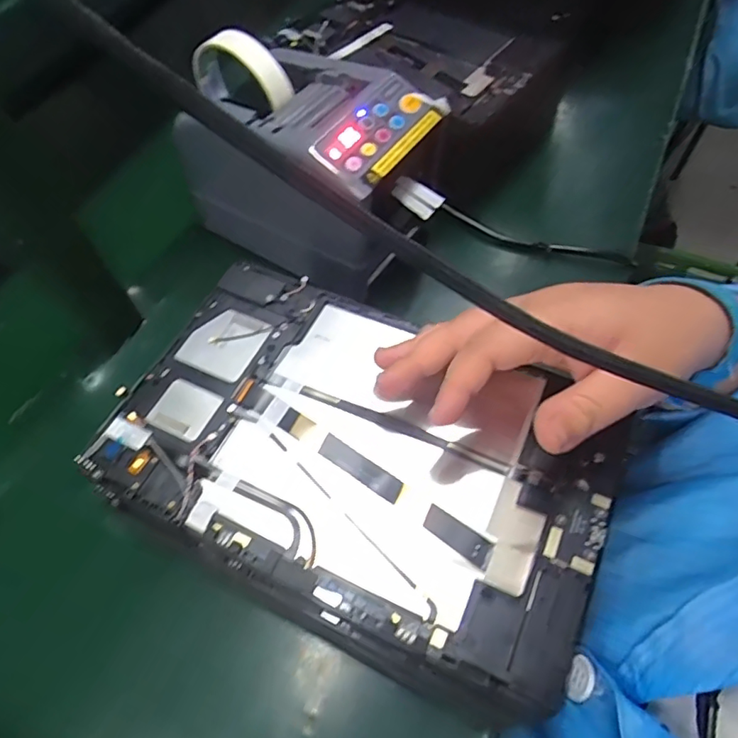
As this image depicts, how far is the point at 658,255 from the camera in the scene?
3.765ft

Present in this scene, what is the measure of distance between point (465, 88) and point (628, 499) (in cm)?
36.9

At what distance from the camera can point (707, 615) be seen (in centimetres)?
20.6

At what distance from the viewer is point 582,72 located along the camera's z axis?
2.090 ft

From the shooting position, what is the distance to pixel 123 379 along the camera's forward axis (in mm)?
425

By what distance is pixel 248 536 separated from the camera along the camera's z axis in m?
0.240

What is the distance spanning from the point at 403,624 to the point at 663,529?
13.4 cm

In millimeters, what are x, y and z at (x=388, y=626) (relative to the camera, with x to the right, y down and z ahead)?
(8, 104, 218)

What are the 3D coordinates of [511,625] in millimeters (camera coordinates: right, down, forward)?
(57, 102, 215)

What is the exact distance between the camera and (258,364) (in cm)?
28.9

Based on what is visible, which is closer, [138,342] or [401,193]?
[401,193]

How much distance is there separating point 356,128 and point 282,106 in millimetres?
73

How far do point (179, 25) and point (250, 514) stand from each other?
1169 mm

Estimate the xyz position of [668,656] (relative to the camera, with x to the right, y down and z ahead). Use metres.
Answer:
(0.116, 0.112, 0.210)

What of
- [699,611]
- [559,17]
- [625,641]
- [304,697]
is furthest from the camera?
[559,17]

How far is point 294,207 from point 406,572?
268 mm

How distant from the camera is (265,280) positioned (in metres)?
0.319

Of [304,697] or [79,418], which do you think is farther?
[79,418]

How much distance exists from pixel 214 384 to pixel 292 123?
7.48 inches

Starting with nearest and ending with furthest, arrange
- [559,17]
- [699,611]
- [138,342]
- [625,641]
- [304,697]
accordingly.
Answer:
[699,611], [625,641], [304,697], [138,342], [559,17]

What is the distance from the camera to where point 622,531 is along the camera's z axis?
27.2 centimetres

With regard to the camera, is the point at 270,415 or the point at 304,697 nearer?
the point at 270,415

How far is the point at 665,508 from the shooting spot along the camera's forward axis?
26.1 cm
